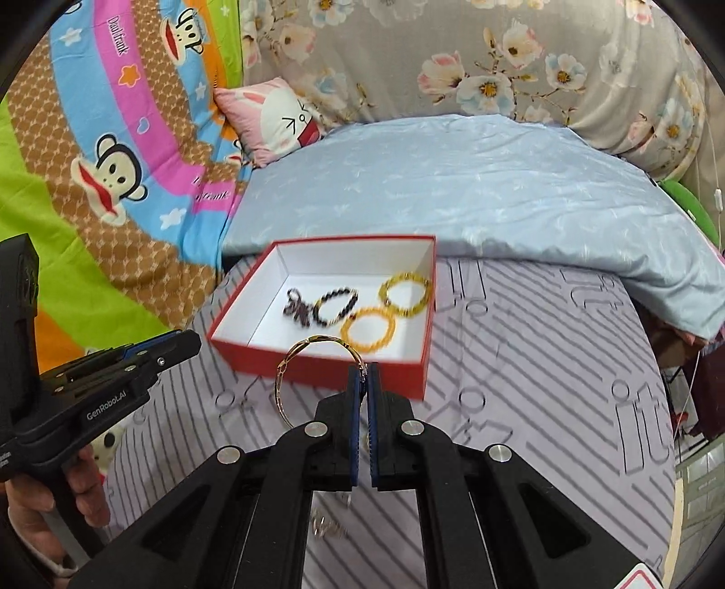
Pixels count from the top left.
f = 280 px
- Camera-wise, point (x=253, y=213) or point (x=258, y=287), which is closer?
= point (x=258, y=287)
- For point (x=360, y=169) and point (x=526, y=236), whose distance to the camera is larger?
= point (x=360, y=169)
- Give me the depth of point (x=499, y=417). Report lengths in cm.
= 22.1
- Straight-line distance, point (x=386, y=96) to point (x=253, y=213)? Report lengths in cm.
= 74.2
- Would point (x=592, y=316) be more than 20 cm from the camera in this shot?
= yep
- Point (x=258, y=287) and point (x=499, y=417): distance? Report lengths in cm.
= 32.4
